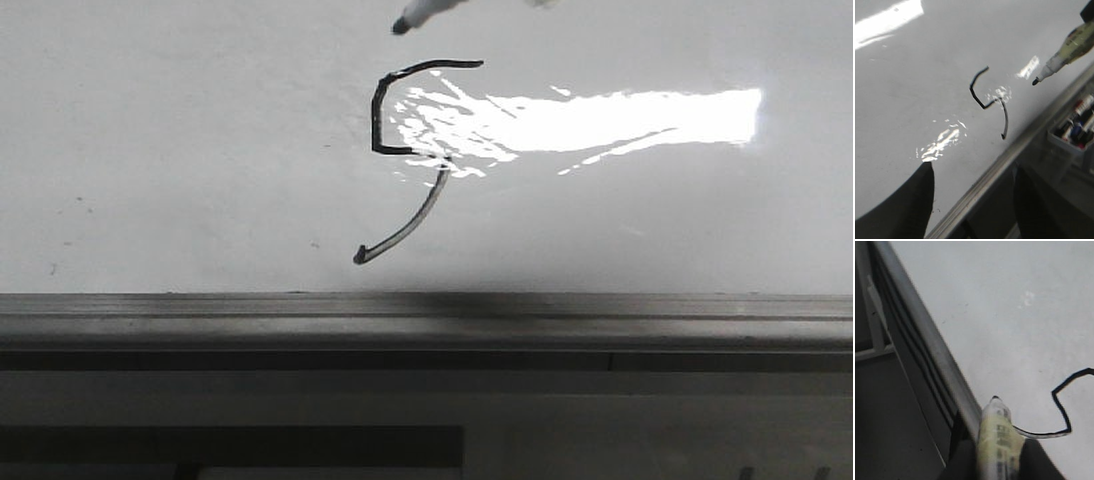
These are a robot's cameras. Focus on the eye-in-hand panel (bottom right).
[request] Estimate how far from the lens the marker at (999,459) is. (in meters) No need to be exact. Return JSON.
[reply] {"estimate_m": 0.10}
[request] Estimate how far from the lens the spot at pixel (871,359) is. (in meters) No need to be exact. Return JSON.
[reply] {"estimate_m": 1.37}
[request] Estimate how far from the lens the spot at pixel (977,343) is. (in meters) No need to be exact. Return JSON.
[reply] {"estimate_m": 0.34}
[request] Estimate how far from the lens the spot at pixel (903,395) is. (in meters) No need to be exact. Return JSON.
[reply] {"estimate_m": 1.28}
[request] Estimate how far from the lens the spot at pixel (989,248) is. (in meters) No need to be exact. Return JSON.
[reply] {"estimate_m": 0.36}
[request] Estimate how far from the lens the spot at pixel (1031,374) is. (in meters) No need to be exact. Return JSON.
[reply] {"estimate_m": 0.30}
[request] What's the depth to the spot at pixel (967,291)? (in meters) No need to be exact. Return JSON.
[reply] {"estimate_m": 0.37}
